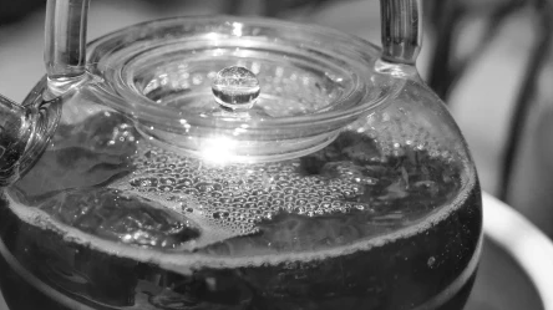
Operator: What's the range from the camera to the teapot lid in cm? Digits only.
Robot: 44.2
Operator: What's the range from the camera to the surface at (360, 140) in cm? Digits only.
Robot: 42.3
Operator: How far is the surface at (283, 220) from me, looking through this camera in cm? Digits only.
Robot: 39.9
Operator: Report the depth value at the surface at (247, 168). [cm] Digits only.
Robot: 41.2
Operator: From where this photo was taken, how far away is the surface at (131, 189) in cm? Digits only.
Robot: 41.2
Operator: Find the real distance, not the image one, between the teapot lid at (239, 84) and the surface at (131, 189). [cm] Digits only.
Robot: 5.4
